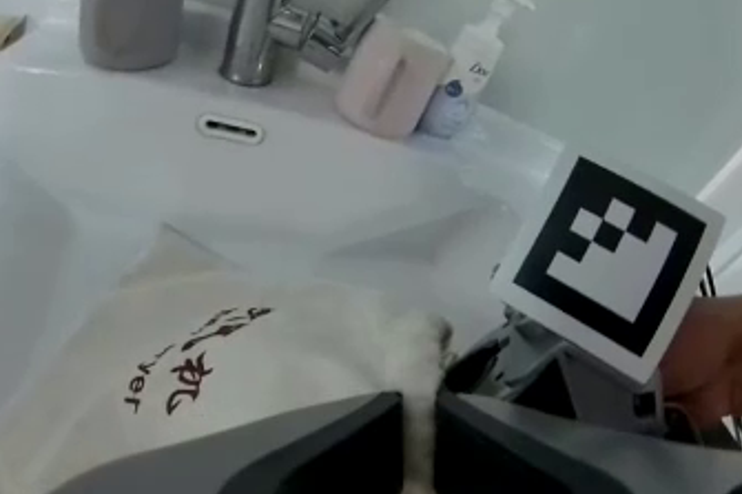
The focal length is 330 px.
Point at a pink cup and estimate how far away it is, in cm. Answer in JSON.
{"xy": [386, 80], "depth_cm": 26.1}
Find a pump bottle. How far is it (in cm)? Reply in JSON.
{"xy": [470, 67], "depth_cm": 30.6}
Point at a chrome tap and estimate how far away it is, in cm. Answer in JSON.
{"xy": [253, 25], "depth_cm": 23.5}
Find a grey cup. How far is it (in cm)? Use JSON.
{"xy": [134, 5], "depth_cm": 17.1}
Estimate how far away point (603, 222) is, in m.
0.098
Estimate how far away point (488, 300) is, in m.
0.352
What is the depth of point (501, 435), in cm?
7.4
